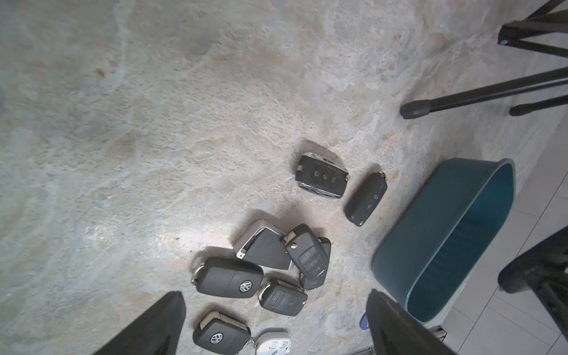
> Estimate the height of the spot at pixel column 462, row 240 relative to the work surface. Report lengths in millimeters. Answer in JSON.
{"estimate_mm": 32}
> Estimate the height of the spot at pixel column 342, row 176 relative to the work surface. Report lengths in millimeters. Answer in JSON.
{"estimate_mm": 17}
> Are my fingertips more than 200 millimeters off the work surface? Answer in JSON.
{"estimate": false}
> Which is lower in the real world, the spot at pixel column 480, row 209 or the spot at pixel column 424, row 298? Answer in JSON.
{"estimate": "spot at pixel column 480, row 209"}
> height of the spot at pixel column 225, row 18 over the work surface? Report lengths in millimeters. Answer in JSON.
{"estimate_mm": 0}
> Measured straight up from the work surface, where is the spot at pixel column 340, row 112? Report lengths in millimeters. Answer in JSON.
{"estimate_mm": 0}
